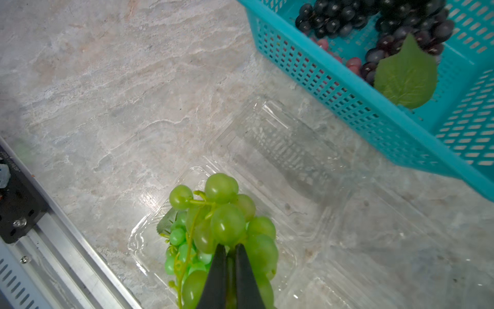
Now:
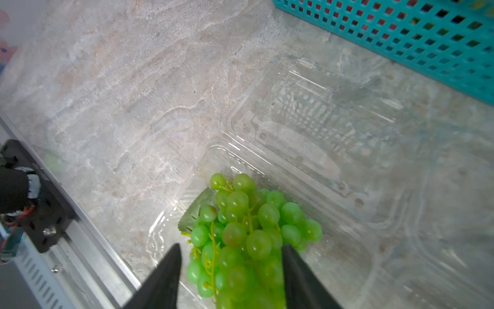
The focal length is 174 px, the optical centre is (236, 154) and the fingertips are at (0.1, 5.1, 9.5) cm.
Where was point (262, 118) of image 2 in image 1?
[237, 143]
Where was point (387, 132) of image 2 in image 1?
[325, 168]
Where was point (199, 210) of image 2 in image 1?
[176, 215]
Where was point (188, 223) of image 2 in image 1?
[166, 226]
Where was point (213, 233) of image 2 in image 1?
[188, 234]
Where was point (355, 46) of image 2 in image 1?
[312, 98]
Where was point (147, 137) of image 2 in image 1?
[131, 143]
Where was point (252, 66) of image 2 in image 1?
[233, 97]
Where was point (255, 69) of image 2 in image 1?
[235, 100]
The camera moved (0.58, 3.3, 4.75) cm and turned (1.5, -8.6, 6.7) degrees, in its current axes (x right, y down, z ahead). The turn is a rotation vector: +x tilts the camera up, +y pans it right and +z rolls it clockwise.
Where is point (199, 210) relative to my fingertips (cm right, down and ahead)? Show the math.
Match in image 1: (176, 215)
Lens distortion: small, but non-square pixels can throw off triangulation
Depth ≈ 17.7 cm
Right of the camera ≈ -3.8 cm
Down from the camera ≈ 5.3 cm
Offset = (right, down, depth) - fingertips = (-3.8, 5.3, 17.7) - (0.1, 5.1, 9.5) = (-3.9, 0.2, 8.2) cm
If I closed now, would that point be between the fingertips? no
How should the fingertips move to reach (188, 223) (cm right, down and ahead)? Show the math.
Match in image 1: (166, 226)
Lens distortion: small
With the camera's turn undone = (166, 226) rotated by (-1.5, 8.6, -6.7) degrees = (203, 234)
Parallax in x = 203 - 188 = 15 px
Pixels from centre = 203 - 236 = -33 px
Depth = (focal length × move right - pixels from centre × move ahead) / parallax = (174 × 0.58 - (-33) × 4.75) / 15 = (100.92 - (-156.75)) / 15 = 257.67 / 15 = 17.2 cm
Right of the camera ≈ -4.8 cm
Down from the camera ≈ 6.4 cm
Offset = (right, down, depth) - fingertips = (-4.8, 6.4, 17.2) - (0.1, 5.1, 9.5) = (-4.9, 1.3, 7.7) cm
If I closed now, would that point be between the fingertips? no
